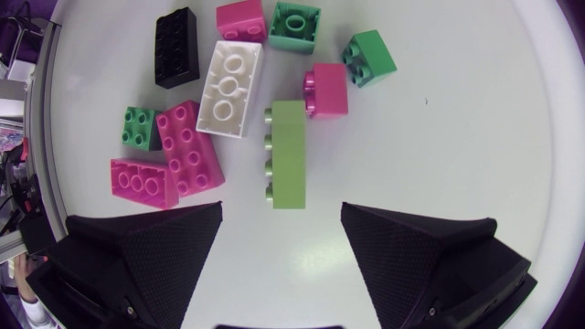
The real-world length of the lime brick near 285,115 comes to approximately 6.1 cm.
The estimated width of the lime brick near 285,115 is 1.8 cm.
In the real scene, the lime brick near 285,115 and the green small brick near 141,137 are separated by 10.6 cm, point to point.
